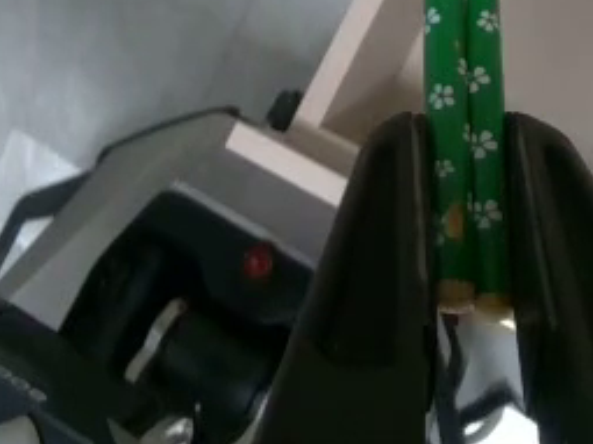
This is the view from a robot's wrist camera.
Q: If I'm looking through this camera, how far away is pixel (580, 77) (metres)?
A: Approx. 0.577 metres
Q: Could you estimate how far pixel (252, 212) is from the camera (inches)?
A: Approx. 31.3 inches
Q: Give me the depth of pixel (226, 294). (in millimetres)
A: Approx. 841 millimetres
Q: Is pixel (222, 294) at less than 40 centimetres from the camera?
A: No
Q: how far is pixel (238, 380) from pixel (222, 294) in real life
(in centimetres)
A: Approx. 9.1 centimetres
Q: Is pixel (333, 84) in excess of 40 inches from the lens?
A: No
